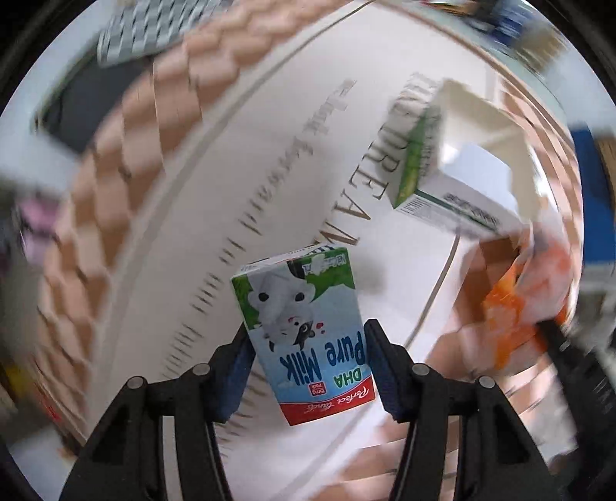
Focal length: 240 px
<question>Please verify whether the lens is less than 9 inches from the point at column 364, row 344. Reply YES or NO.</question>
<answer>YES</answer>
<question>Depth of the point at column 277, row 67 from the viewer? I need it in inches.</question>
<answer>7.3 inches</answer>
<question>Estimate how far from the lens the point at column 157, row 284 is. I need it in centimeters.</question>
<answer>17.0 centimeters</answer>
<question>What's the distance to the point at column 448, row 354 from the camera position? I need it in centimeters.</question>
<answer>16.7 centimeters</answer>
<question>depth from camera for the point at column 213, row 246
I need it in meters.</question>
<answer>0.172 meters</answer>
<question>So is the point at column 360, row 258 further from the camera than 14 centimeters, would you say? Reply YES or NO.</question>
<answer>YES</answer>
